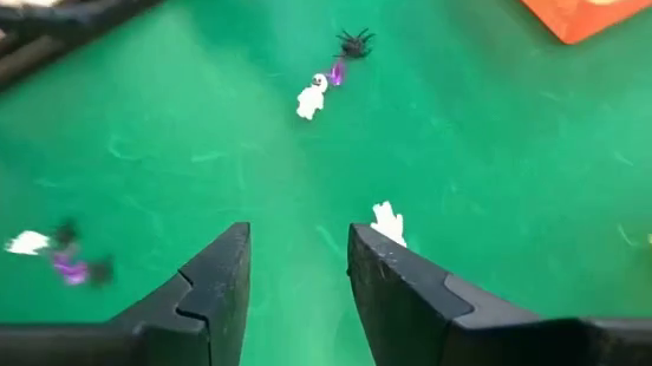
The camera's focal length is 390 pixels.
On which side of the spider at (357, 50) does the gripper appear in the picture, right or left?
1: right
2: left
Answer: 2
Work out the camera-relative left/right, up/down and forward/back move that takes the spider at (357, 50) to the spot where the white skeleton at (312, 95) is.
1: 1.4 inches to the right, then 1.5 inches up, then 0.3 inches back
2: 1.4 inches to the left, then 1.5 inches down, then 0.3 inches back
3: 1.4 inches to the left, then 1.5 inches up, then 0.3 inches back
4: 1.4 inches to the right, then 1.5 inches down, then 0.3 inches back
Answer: 2
